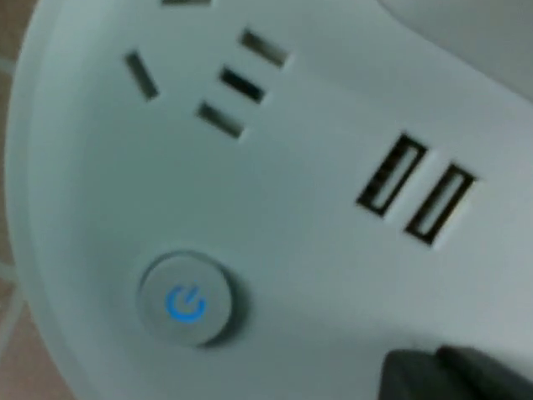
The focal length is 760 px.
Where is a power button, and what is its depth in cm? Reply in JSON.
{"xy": [183, 296], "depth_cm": 12.3}
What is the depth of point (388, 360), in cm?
11.9
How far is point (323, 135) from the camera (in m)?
0.118
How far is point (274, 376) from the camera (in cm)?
12.5
